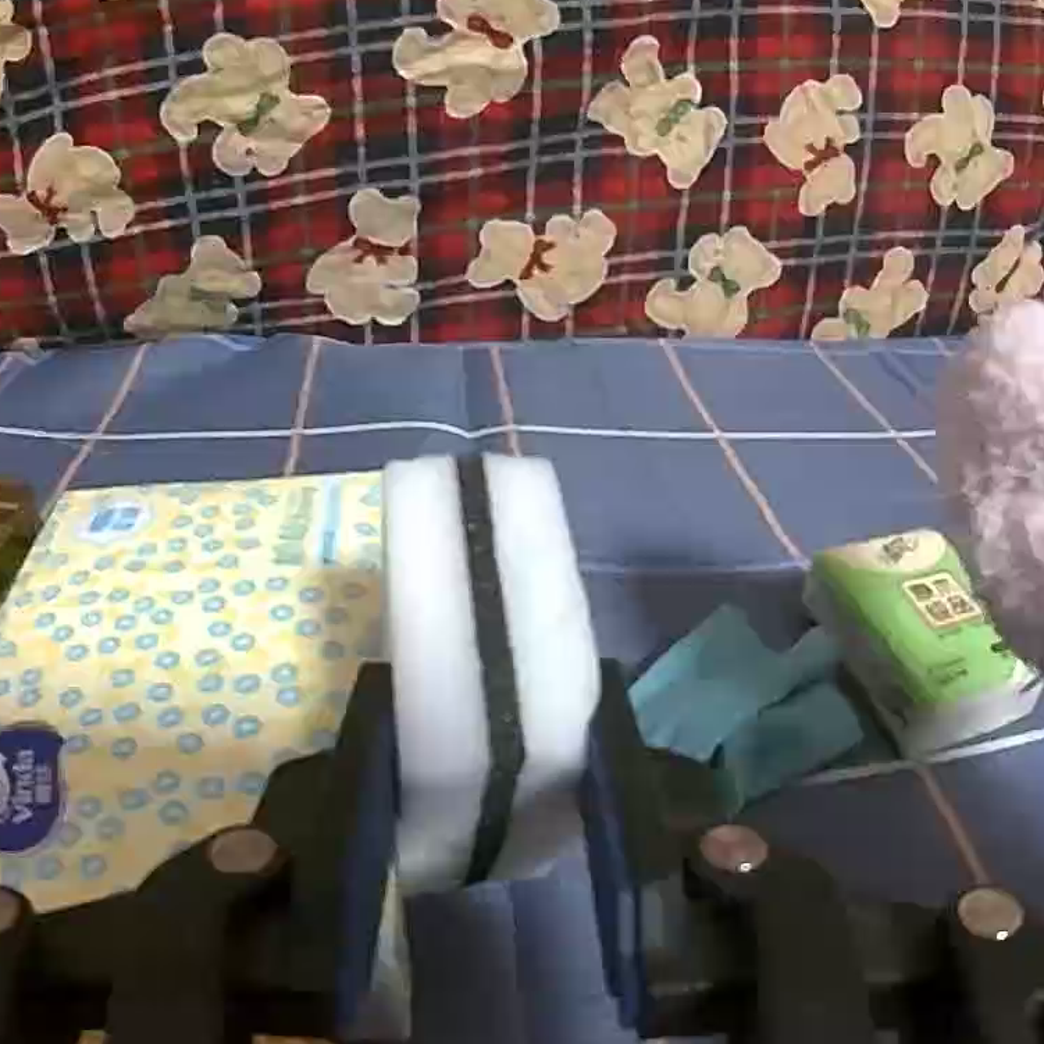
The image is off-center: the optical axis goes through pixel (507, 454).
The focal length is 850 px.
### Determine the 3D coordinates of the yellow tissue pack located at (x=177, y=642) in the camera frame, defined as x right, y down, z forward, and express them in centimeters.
[-6.1, 3.3, 15.6]

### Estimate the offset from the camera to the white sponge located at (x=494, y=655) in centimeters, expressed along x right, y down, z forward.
[0.1, 2.3, 10.8]

